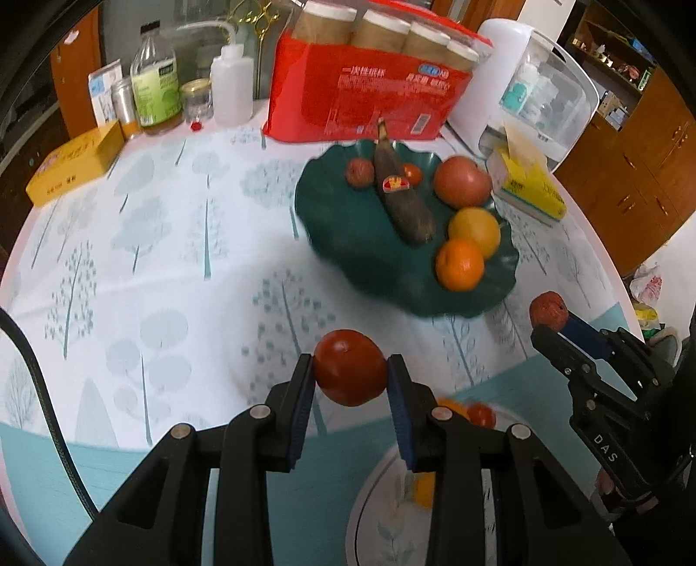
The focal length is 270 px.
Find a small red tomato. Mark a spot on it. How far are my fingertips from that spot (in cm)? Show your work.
Where the fingertips would meet: pixel (345, 364), depth ~ 13.1 cm
Small red tomato: pixel (350, 367), depth ~ 10.7 cm
Forward = object depth - fingertip depth = 10.7 - 13.1 = -2.4 cm
Right of the fingertips ~ 0.2 cm
Down from the fingertips ~ -0.5 cm
Straight-line distance = sqrt(forward**2 + right**2 + down**2) = sqrt((-2.4)**2 + 0.2**2 + (-0.5)**2) = 2.5 cm
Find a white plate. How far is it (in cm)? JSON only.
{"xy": [383, 505], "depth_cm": 14.3}
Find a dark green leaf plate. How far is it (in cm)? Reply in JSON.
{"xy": [343, 227], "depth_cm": 24.2}
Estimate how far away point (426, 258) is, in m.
0.244
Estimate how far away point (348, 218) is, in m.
0.249
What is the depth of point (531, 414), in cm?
19.3
